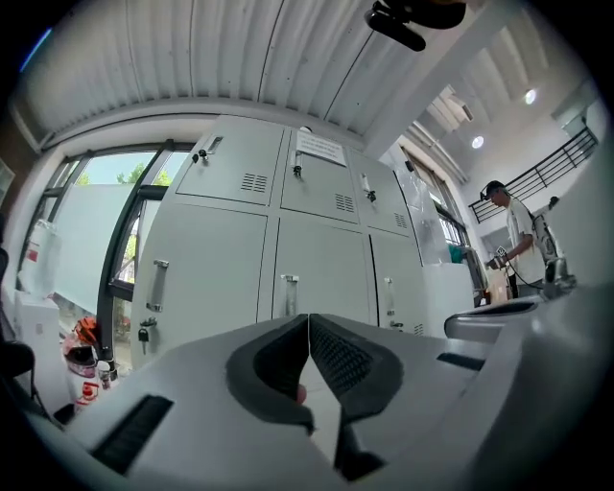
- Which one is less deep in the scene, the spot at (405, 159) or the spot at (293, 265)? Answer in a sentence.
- The nearer one is the spot at (293, 265).
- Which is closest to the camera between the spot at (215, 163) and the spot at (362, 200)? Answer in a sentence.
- The spot at (215, 163) is in front.
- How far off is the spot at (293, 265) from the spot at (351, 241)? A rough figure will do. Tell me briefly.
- Around 19 cm, point to point.
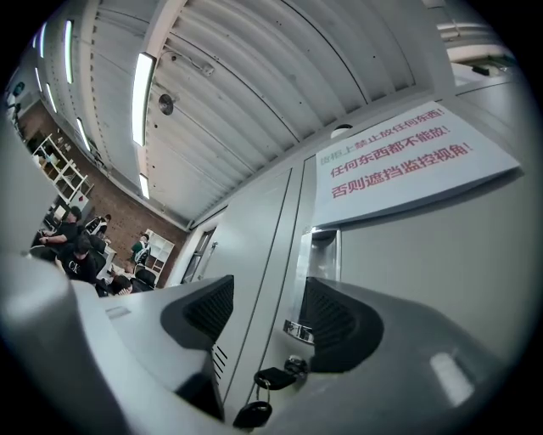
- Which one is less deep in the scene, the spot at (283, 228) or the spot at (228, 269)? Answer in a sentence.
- The nearer one is the spot at (283, 228).
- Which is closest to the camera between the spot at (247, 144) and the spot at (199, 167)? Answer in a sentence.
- The spot at (247, 144) is in front.
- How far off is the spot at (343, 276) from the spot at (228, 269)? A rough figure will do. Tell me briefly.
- Around 18 cm, point to point.
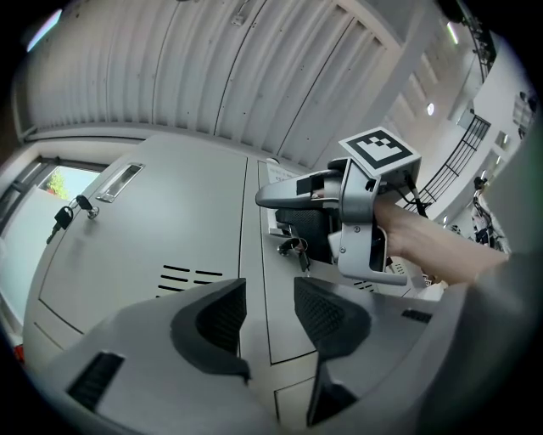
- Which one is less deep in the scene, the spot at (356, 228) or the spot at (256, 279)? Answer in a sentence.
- The nearer one is the spot at (356, 228).
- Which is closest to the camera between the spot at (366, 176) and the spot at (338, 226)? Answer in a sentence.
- The spot at (366, 176) is in front.
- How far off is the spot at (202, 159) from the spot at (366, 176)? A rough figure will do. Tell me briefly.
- Around 30 cm, point to point.
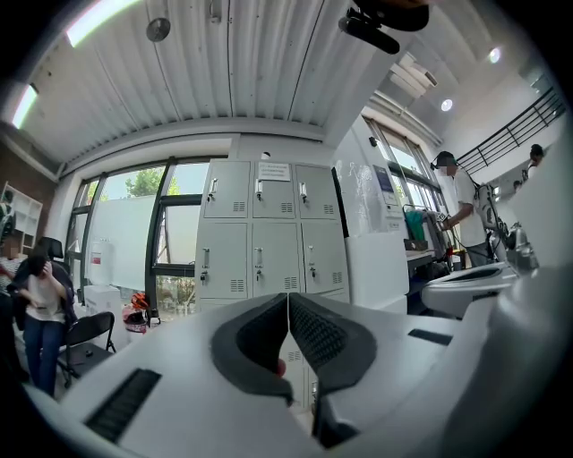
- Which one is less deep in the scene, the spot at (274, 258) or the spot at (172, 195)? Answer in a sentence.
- The nearer one is the spot at (274, 258).
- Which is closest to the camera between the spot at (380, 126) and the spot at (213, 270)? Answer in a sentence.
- The spot at (213, 270) is in front.
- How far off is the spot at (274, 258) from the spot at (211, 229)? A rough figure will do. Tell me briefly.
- Around 39 cm, point to point.
